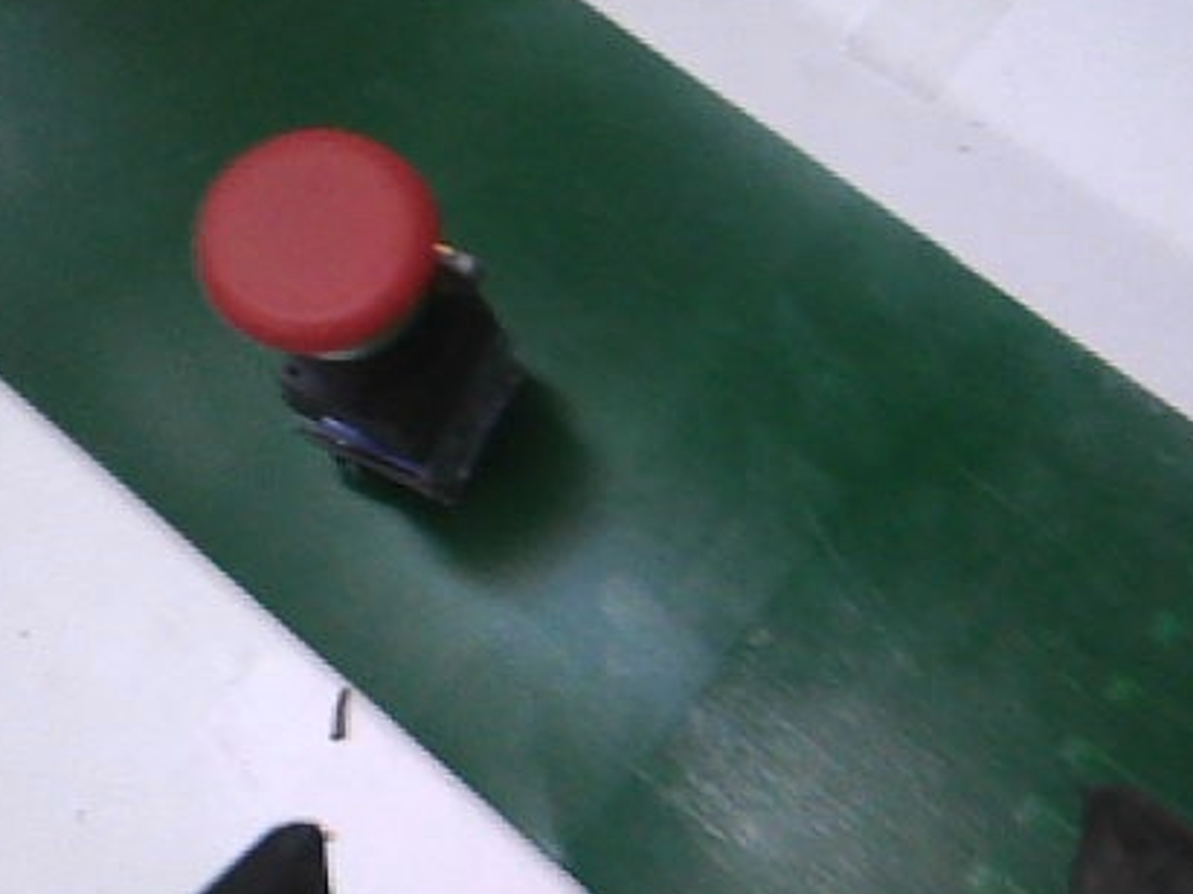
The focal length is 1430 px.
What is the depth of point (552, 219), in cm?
30.4
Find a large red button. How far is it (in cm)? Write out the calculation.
Location: (323, 224)
Endpoints: (195, 240), (436, 240)
Size in pixels = 436 - 195 = 241 px
True size ≈ 3.8 cm
Distance from the camera = focal length · true size / size in pixels = 1430 · 3.8 / 241 = 22.5 cm
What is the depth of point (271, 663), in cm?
35.0
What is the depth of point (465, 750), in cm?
27.1
